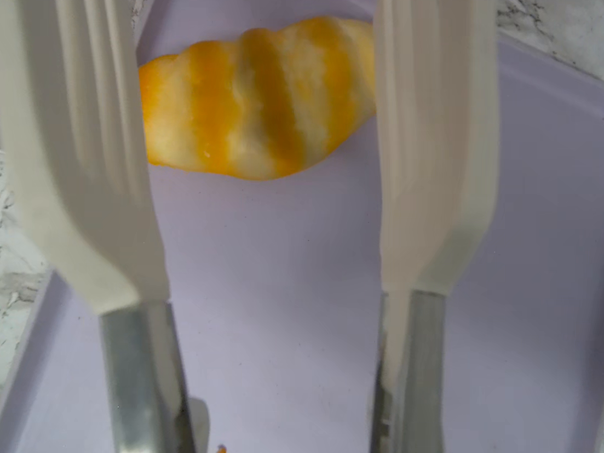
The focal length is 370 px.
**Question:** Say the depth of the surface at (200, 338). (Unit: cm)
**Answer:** 16.8 centimeters.

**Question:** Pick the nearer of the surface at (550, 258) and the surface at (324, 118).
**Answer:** The surface at (324, 118).

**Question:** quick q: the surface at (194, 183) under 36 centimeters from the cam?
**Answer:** Yes.

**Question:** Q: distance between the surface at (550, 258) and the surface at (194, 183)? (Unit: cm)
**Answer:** 18.7 centimeters.

